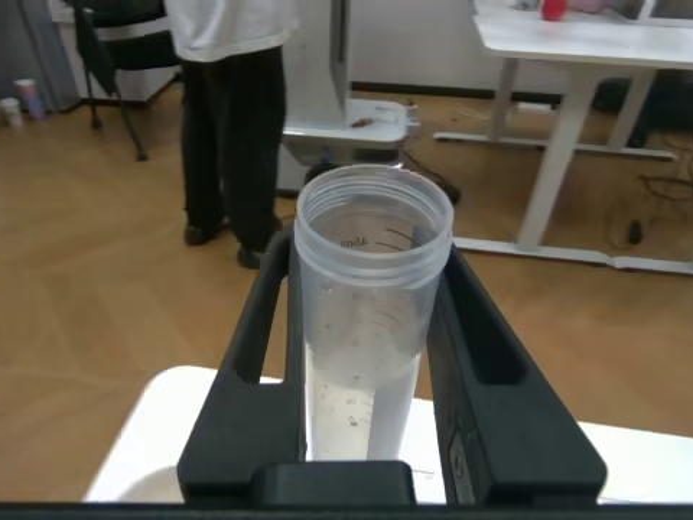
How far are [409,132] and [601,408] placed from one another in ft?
5.46

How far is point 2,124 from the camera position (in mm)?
2446

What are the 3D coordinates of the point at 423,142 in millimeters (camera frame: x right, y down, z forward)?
(398, -611, 2443)

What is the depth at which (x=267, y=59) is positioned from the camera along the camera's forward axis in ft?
3.76

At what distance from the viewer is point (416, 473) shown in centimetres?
32.7

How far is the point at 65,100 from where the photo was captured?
8.560 feet

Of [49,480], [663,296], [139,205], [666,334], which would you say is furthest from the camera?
[139,205]

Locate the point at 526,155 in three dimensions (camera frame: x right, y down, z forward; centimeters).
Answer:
(89.9, -52.6, 238.2)

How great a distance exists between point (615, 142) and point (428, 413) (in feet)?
8.23

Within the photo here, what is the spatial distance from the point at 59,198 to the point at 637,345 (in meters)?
2.17

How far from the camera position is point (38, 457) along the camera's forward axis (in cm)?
103.7

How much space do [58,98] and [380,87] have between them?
6.408ft

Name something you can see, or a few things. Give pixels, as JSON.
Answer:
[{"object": "emptied test tube", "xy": [365, 311]}]

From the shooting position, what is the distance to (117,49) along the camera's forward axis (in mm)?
2068

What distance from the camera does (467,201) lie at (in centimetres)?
199.9

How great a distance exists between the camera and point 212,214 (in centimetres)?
162.0

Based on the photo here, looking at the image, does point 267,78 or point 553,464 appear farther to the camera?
point 267,78

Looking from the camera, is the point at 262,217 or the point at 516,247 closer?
the point at 262,217
